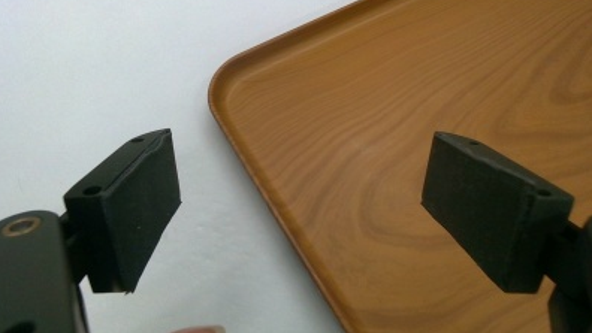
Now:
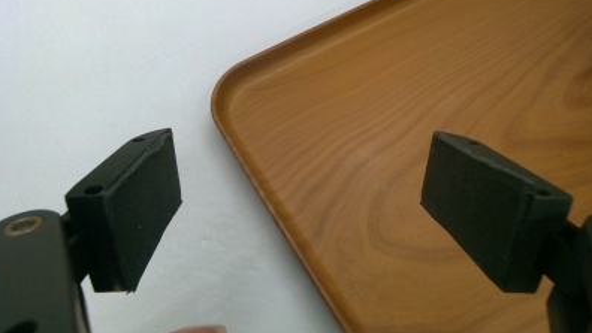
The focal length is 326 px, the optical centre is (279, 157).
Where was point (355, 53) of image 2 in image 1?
[349, 47]
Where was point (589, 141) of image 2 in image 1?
[574, 134]
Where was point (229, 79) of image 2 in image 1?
[226, 71]
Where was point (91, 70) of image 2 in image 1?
[90, 61]
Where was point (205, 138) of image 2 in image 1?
[202, 128]
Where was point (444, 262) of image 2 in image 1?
[432, 248]
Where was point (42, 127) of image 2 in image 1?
[41, 116]
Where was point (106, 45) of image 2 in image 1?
[105, 37]
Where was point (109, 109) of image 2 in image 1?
[108, 99]
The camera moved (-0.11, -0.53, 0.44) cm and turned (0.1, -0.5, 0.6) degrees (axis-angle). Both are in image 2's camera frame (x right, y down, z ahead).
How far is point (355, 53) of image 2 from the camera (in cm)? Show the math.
Same point in image 1: (349, 47)
Lens distortion: small
Corrected for the turn = (349, 47) rotated by (-0.1, 0.5, -0.6) degrees = (351, 47)
Shift in y = 47 - 53 = -6 px, too small to triangulate
Depth by eye ~ 21.2 cm
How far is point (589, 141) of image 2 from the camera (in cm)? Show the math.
Same point in image 1: (574, 134)
Lens distortion: small
Corrected for the turn = (574, 134) rotated by (-0.1, 0.5, -0.6) degrees = (579, 131)
Shift in x = 579 - 589 = -10 px
Pixels from centre = 579 - 279 = 300 px
Depth = (focal length * move right - pixels from centre * move ahead) / shift = (326 * (-0.11) - 300 * 0.44) / (-10) = (-35.86 - 132) / (-10) = -167.86 / (-10) = 16.8 cm
